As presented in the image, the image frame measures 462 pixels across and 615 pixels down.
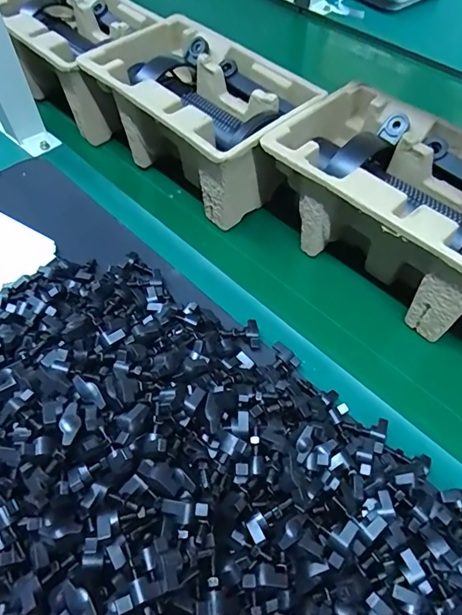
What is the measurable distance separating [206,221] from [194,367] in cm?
22.2

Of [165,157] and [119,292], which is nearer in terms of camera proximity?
[119,292]

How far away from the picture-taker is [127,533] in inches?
9.73

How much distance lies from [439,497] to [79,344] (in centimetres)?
26.9

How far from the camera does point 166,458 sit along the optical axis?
0.261 metres

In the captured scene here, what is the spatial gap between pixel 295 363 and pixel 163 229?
20.0 centimetres

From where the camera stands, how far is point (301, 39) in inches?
30.92

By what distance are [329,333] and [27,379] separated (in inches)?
11.41

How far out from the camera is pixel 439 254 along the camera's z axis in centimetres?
31.2

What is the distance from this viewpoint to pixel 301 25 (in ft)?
2.493

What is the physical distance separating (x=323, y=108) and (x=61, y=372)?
32.7 centimetres

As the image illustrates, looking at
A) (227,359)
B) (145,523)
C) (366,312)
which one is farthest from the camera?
(366,312)

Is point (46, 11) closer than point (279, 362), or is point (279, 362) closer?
point (279, 362)

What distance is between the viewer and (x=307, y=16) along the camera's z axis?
74.3cm

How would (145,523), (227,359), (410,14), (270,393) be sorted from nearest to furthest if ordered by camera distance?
1. (145,523)
2. (270,393)
3. (227,359)
4. (410,14)

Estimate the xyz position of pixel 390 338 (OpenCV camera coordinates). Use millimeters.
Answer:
(157, 30, 431)

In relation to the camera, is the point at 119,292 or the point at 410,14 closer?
the point at 119,292

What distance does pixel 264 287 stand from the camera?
0.466m

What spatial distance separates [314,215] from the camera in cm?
39.3

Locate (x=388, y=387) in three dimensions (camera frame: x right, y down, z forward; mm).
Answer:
(156, 79, 430)

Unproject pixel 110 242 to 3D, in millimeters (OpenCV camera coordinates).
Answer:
(-119, -65, 432)

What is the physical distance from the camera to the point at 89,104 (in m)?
0.499

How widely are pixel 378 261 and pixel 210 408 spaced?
8.98 inches
